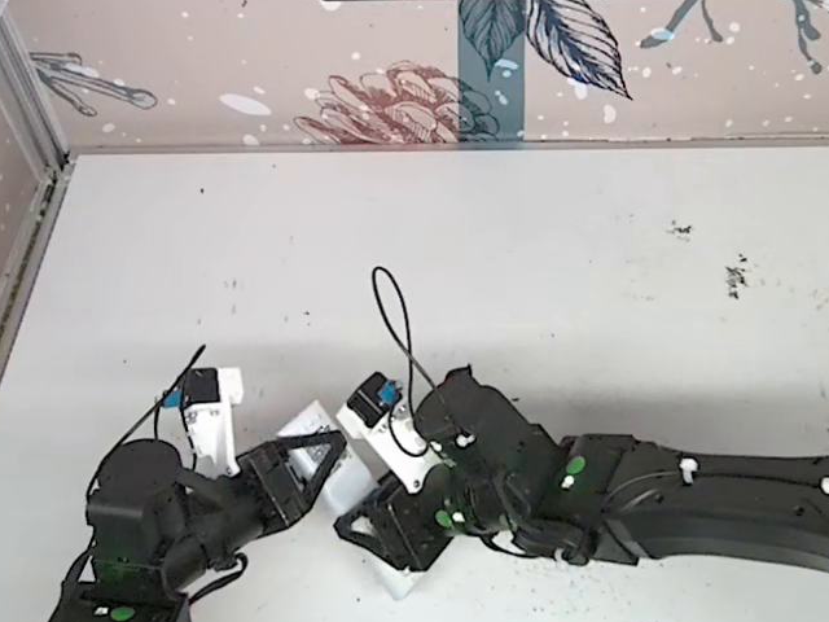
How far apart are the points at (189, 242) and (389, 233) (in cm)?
25.0
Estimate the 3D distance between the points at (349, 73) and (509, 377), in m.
0.46
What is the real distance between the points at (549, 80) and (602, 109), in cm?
8.9
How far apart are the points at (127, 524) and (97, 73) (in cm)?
74.3
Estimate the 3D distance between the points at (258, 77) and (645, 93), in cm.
50.5
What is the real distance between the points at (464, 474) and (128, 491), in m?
0.23
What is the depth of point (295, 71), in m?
1.22
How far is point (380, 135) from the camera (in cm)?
128.6
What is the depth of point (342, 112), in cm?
126.1
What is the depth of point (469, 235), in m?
1.16
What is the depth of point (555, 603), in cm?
86.6
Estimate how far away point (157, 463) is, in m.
0.67
